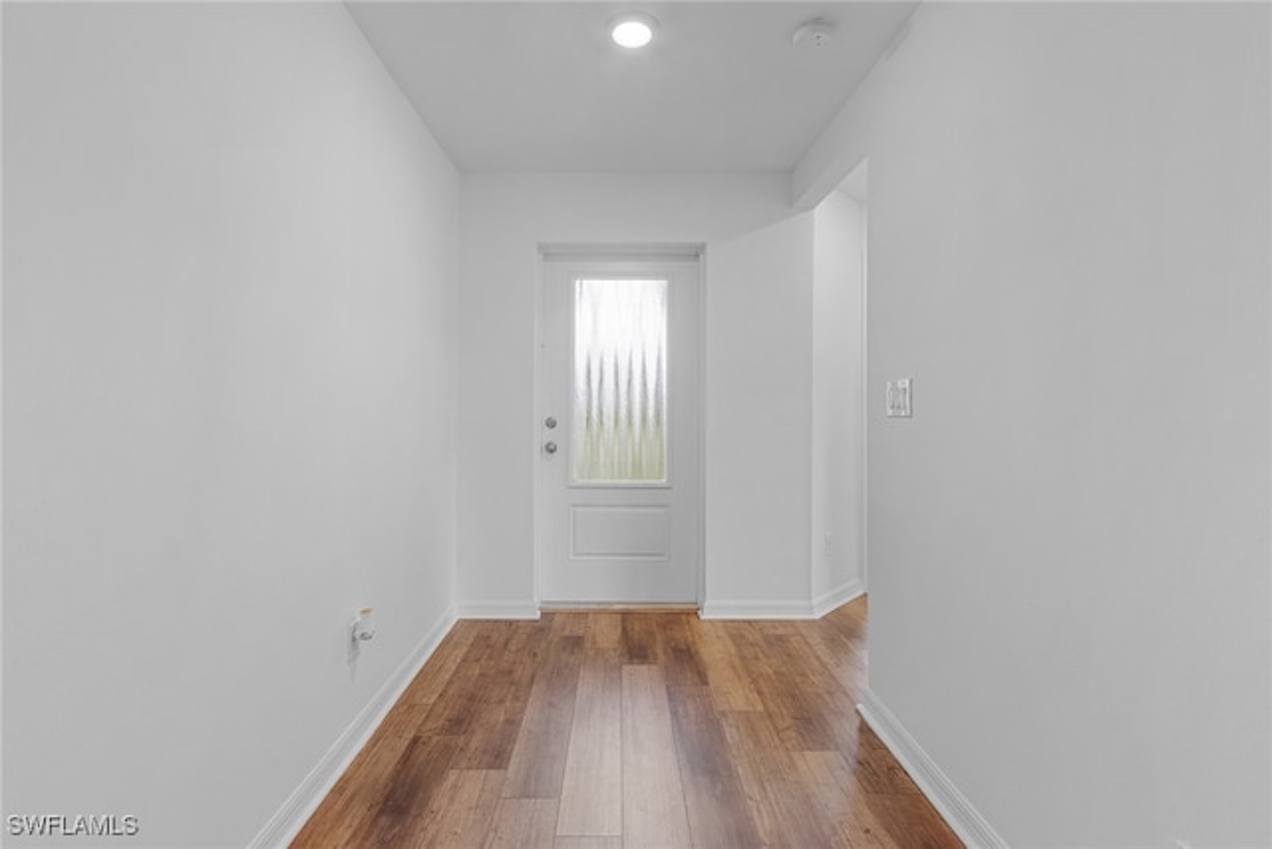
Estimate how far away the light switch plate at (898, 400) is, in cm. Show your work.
Edges: (899, 378), (898, 418)
Physical size ≈ 13.2 cm
Size in the image = √((899 − 898)² + (418 − 378)²) = 40 px
Focal length ≈ 650 px
Distance from the camera = focal length × physical size / size in the image = 650 × 13.2 / 40 = 214.5 cm
